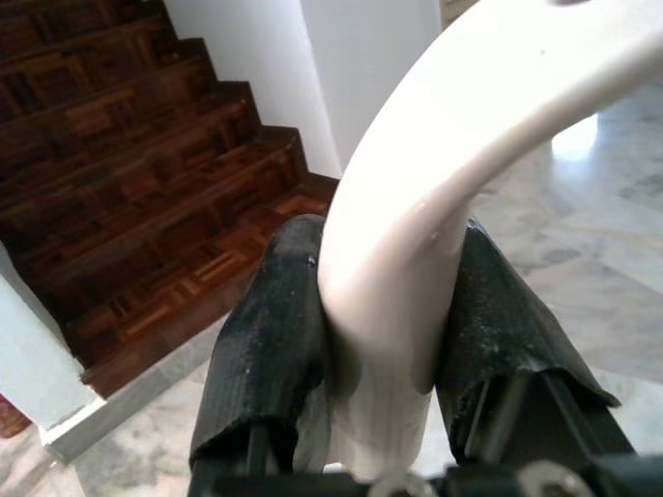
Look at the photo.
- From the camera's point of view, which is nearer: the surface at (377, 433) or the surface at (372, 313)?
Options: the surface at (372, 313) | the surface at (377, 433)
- the surface at (372, 313)
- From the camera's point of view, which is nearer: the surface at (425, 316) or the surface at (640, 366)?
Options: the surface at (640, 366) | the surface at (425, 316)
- the surface at (425, 316)
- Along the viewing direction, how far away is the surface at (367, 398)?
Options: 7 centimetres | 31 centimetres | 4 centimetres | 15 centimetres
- 7 centimetres
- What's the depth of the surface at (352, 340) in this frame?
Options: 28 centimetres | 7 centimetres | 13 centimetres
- 7 centimetres
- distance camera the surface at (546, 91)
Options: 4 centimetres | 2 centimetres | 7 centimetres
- 7 centimetres
